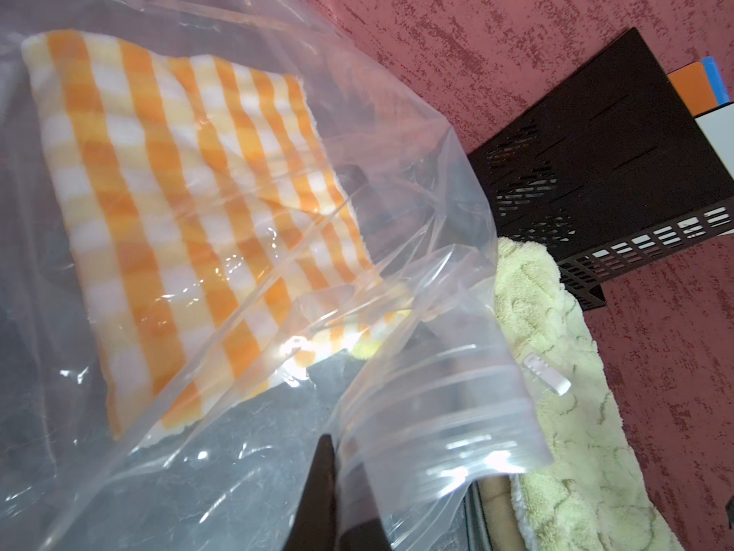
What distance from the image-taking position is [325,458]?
0.08 m

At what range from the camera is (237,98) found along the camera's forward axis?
25.1 cm

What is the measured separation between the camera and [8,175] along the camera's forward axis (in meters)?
0.17

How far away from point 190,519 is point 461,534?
0.27 metres

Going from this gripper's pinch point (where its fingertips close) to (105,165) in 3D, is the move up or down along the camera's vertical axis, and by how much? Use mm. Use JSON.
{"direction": "up", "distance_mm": 118}

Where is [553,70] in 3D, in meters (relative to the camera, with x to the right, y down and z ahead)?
(0.277, -0.289, 0.493)

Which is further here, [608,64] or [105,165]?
[608,64]

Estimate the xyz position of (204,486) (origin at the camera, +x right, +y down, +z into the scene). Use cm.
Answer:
(-10.6, 12.8, 19.1)

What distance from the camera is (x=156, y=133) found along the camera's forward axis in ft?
0.67

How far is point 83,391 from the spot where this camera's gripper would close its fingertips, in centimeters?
17.3

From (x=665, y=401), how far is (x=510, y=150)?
530 mm

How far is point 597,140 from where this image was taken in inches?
17.75

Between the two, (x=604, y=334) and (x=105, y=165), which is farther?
(x=604, y=334)

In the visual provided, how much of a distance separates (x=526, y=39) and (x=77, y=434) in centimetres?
62.3

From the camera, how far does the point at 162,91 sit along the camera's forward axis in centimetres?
21.3

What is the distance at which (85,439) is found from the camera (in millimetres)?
160

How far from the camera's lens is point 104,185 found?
182mm

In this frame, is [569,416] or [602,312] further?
[602,312]

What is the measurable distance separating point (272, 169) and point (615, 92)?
47.2 centimetres

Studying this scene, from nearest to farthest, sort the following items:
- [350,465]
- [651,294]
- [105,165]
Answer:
1. [350,465]
2. [105,165]
3. [651,294]

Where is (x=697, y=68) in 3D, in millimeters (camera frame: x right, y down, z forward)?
(381, -225, 397)

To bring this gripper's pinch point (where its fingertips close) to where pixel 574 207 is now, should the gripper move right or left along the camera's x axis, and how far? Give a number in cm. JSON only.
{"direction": "right", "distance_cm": 29.3}

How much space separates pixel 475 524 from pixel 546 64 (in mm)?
576

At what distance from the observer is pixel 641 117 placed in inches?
16.41

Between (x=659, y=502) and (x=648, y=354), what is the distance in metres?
0.24

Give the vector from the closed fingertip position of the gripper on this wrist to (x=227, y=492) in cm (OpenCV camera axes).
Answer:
(-8.4, 8.6, 10.3)

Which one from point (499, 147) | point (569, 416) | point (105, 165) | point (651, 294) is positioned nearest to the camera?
point (105, 165)
